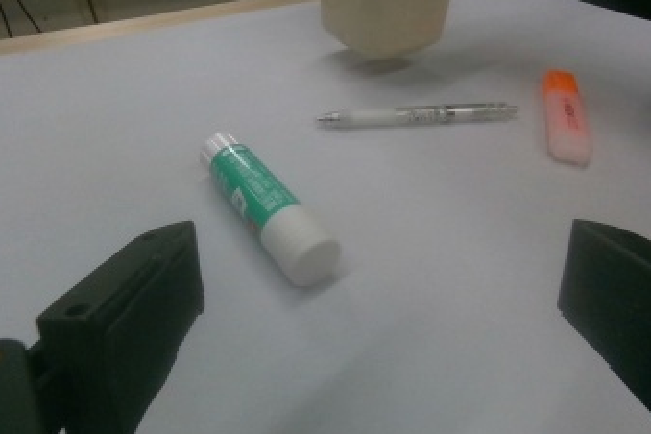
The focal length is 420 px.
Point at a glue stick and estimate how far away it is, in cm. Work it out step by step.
Location: (302, 246)
Edge pixels: (248, 225), (287, 190)
Span in pixels = √((287 - 248)² + (225 - 190)²) = 52 px
Real span ≈ 2.3 cm
Depth = focal length · real span / span in pixels = 420 · 2.3 / 52 = 18.6 cm
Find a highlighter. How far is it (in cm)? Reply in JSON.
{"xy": [567, 125], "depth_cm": 27.6}
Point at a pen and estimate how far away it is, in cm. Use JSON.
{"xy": [473, 112], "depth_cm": 29.3}
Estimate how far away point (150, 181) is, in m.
0.229
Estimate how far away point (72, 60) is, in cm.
32.7
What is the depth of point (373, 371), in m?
0.157
